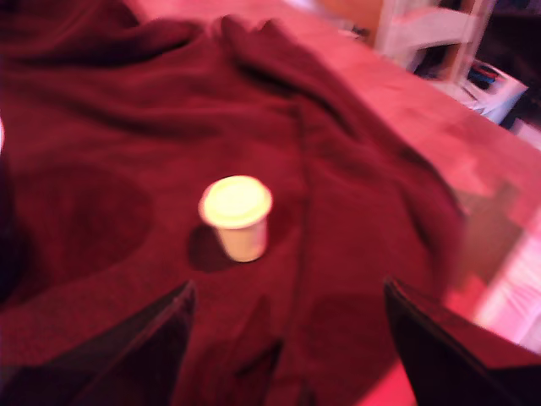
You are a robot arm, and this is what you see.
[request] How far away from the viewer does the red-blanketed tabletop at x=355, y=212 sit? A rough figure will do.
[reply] From the viewpoint of this photo, the red-blanketed tabletop at x=355, y=212 is 0.26 meters away.
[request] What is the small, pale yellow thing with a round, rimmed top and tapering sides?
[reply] A small cup-shaped pod, like a coffee capsule
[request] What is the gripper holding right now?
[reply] Nothing
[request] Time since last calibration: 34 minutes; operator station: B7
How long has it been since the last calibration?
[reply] 34 minutes
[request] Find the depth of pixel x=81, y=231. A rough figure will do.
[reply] In camera coordinates, pixel x=81, y=231 has a depth of 0.22 meters.
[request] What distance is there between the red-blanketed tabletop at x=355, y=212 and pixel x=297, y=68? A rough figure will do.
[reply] Going straight from the red-blanketed tabletop at x=355, y=212 to pixel x=297, y=68 covers 0.20 meters.
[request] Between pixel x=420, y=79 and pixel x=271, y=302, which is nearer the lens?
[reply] Of the two, pixel x=271, y=302 and pixel x=420, y=79, the one nearest the camera is pixel x=271, y=302.
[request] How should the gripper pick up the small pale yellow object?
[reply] Close the jaws gently around its sides so it isn't crushed or tipped over.
